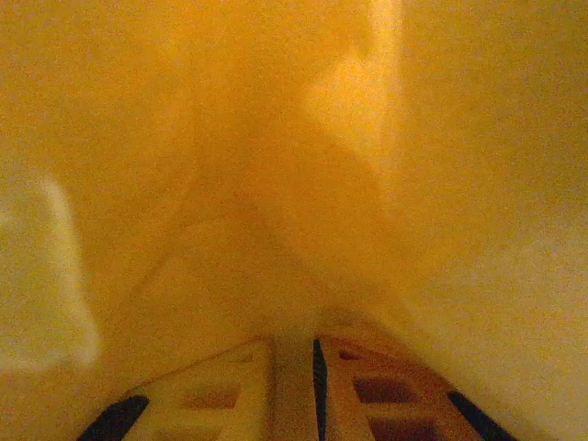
- camera depth of the surface at (211, 423): 2.3 inches
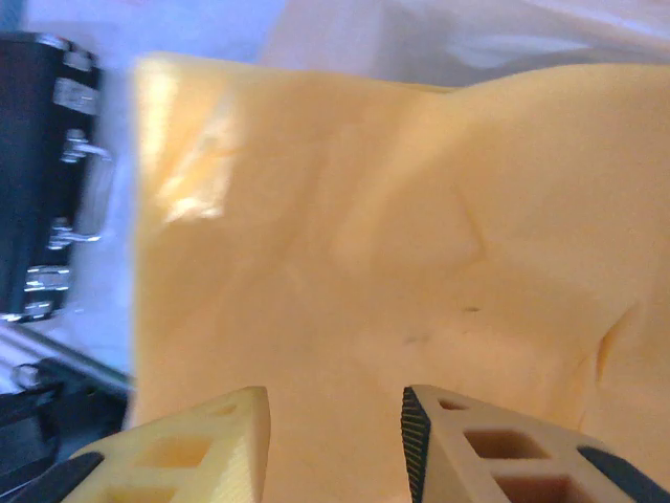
- camera depth of the surface at (38, 220): 16.4 inches
